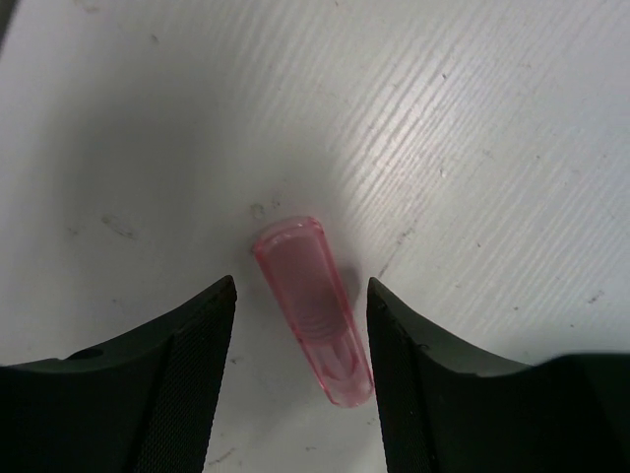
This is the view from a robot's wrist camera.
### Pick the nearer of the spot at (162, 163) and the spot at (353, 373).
The spot at (162, 163)

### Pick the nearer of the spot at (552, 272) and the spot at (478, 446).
The spot at (478, 446)

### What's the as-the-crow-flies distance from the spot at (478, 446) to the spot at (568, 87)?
5.5 inches

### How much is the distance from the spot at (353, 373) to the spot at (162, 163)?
4.5 inches

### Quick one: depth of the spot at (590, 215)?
6.1 inches

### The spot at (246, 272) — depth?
6.0 inches

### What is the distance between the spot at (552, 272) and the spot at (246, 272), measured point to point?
5.0 inches

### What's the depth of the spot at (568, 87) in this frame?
5.5 inches

